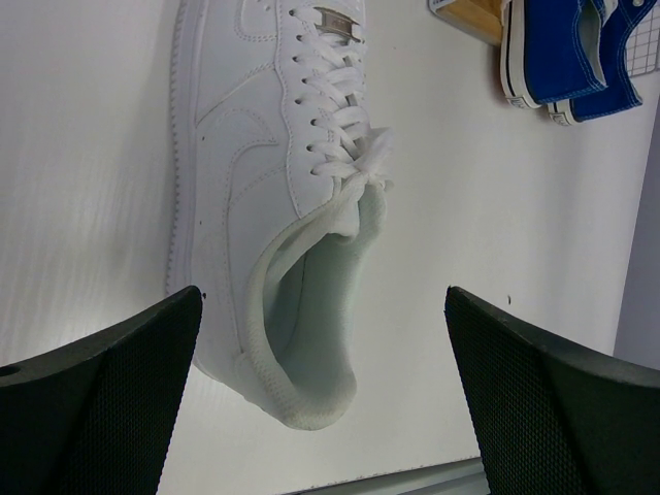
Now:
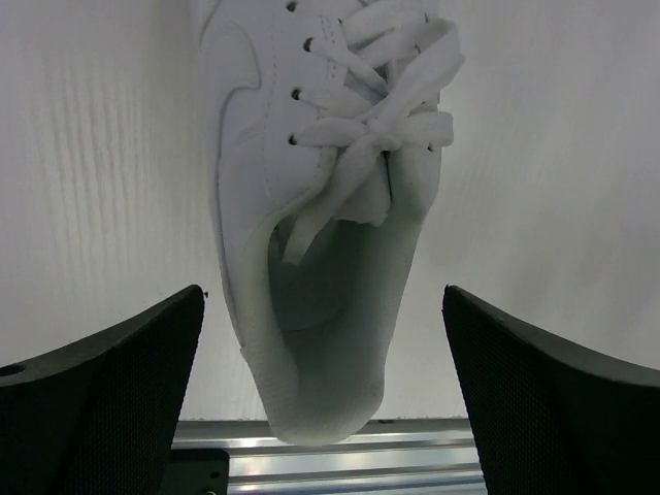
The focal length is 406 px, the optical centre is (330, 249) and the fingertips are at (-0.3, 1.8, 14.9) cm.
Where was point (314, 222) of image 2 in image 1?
[310, 237]
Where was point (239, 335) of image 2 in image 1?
[238, 342]
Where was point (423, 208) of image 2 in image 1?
[380, 228]
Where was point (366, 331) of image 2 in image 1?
[334, 335]
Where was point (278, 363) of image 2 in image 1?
[275, 362]
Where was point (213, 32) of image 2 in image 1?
[217, 117]
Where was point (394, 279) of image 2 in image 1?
[353, 289]
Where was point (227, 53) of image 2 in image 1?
[239, 125]
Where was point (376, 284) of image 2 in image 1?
[340, 295]
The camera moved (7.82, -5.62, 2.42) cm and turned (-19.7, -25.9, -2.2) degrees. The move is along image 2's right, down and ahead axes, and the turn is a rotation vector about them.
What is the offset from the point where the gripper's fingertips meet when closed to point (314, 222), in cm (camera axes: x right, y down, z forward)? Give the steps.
In image 1: (310, 237)
Lens distortion: small
Corrected for the turn = (310, 237) rotated by (19.7, 25.9, 2.2) degrees = (515, 82)
Parallax in x = 515 - 314 = 201 px
Pixels from centre = 515 - 330 = 185 px
Depth = (focal length * move right - pixels from centre * move ahead) / parallax = (406 * 7.82 - 185 * 2.42) / 201 = (3174.92 - 447.7) / 201 = 2727.22 / 201 = 13.6 cm
Right of the camera = (x - centre x) * depth / focal length = (314 - 330) * 13.6 / 406 = -0.5 cm
Down from the camera = (y - centre y) * depth / focal length = (222 - 249) * 13.6 / 406 = -0.9 cm
From the fingertips = (right, down, depth) - fingertips = (-0.5, -0.9, 13.6) - (-0.3, 1.8, 14.9) = (-0.2, -2.7, -1.3) cm
Between the fingers? no
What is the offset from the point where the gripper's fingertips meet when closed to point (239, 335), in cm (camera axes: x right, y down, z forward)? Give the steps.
In image 1: (238, 342)
Lens distortion: small
Corrected for the turn = (238, 342) rotated by (19.7, 25.9, 2.2) degrees = (426, 198)
Parallax in x = 426 - 239 = 187 px
Pixels from centre = 426 - 330 = 96 px
Depth = (focal length * move right - pixels from centre * move ahead) / parallax = (406 * 7.82 - 96 * 2.42) / 187 = (3174.92 - 232.32) / 187 = 2942.6 / 187 = 15.7 cm
Right of the camera = (x - centre x) * depth / focal length = (239 - 330) * 15.7 / 406 = -3.5 cm
Down from the camera = (y - centre y) * depth / focal length = (335 - 249) * 15.7 / 406 = 3.3 cm
From the fingertips = (right, down, depth) - fingertips = (-3.5, 3.3, 15.7) - (-0.3, 1.8, 14.9) = (-3.2, 1.5, 0.8) cm
Between the fingers? maybe
